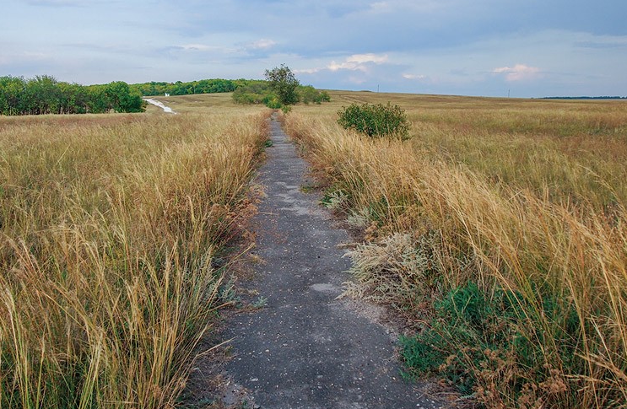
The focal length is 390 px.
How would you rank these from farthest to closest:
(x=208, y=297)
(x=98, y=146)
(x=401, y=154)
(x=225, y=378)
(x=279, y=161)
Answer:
(x=279, y=161) → (x=98, y=146) → (x=401, y=154) → (x=208, y=297) → (x=225, y=378)

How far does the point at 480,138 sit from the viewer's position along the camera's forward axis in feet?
44.0

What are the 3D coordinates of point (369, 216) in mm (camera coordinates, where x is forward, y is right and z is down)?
(5003, 709, 149)

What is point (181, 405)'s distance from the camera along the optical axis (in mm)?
2162

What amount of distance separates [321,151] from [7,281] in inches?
291

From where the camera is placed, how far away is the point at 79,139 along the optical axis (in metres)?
9.64

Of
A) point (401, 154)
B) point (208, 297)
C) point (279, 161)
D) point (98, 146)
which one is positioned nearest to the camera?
point (208, 297)

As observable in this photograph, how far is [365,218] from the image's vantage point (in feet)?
16.5

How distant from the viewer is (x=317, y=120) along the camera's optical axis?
18.1 m

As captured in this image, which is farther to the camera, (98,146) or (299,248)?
(98,146)

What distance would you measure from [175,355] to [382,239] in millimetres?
2371

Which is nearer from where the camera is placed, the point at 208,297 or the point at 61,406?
the point at 61,406

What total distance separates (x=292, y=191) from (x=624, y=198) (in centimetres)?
524

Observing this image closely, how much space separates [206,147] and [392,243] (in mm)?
4928

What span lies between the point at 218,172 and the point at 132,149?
379 cm

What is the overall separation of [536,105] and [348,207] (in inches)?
2450

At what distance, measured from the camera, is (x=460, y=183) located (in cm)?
384

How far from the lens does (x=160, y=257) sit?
10.3 ft

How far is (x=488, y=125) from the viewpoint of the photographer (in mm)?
22317

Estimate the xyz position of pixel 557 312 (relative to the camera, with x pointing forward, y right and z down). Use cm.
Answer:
(235, 145, 64)

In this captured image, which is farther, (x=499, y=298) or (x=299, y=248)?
(x=299, y=248)

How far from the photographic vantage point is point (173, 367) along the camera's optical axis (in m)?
2.29

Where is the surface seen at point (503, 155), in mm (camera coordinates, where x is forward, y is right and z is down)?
(9310, 4518, -1167)
